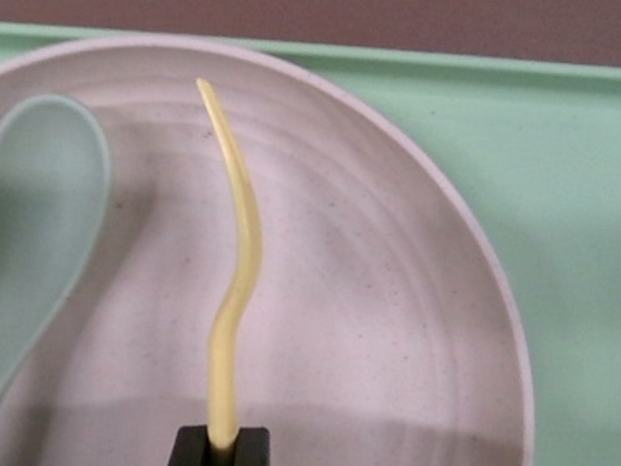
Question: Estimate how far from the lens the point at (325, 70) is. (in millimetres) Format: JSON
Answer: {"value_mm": 192}

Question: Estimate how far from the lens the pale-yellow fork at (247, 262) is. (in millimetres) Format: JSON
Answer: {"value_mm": 185}

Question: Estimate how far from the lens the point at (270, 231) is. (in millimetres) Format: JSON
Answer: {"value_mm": 188}

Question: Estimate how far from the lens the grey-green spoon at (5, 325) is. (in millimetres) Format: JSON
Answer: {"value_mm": 167}

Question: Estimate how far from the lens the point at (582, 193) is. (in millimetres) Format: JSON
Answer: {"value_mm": 197}

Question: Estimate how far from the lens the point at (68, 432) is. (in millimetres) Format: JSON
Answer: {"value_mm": 186}

